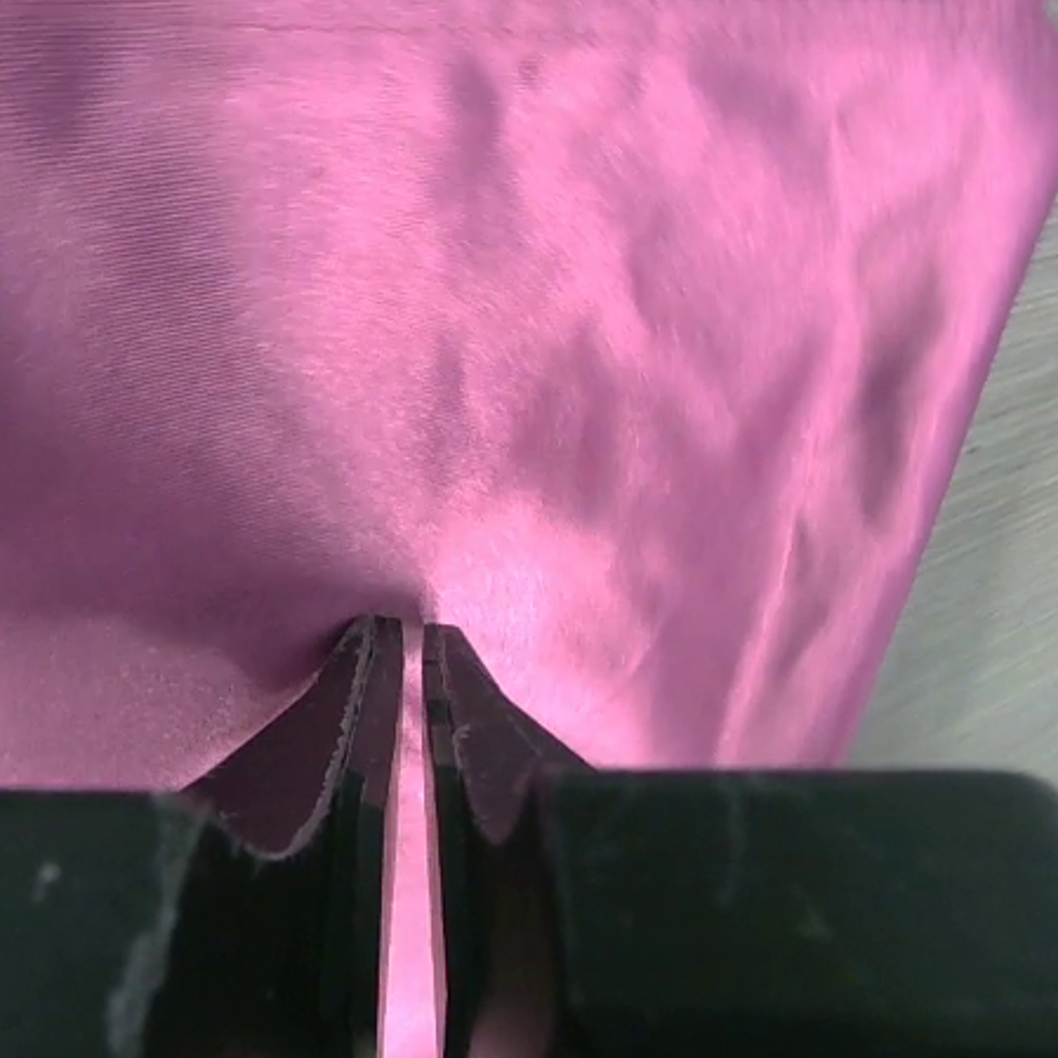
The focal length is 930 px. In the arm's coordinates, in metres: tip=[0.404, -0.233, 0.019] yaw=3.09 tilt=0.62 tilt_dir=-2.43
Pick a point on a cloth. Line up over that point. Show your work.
Cloth: at (149, 319)
Going straight down, the gripper lands at: (399, 625)
Offset right in the image ~ -0.034 m
Offset up in the image ~ 0.054 m
Image right, in the arm's axes = (cos(yaw), sin(yaw)) = (cos(3.09), sin(3.09)) = (-0.999, 0.052)
Image up, in the arm's axes = (-sin(yaw), cos(yaw)) = (-0.052, -0.999)
Move = offset right * image right + offset up * image up = -0.034 * (-0.999, 0.052) + 0.054 * (-0.052, -0.999) = (0.031, -0.056) m
Target = tip + move = (0.404, -0.233) + (0.031, -0.056) = (0.435, -0.289) m
Distance to move = sqrt(0.031**2 + (-0.056)**2) = 0.064 m
Lined up before moving (within 0.02 m)? 0.064 >= 0.02, so no
